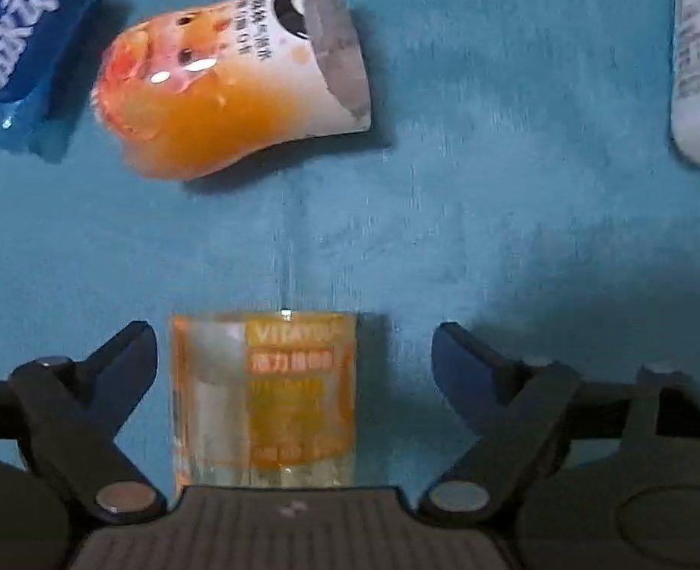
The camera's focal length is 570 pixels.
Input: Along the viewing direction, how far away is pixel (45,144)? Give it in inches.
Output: 9.4 in
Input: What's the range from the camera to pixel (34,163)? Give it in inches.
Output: 9.6 in
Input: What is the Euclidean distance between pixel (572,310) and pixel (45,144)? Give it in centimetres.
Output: 24.2 cm
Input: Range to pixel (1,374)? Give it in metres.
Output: 0.250 m
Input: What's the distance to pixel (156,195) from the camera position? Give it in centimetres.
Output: 22.4 cm
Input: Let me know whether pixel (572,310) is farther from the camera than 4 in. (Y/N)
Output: Y
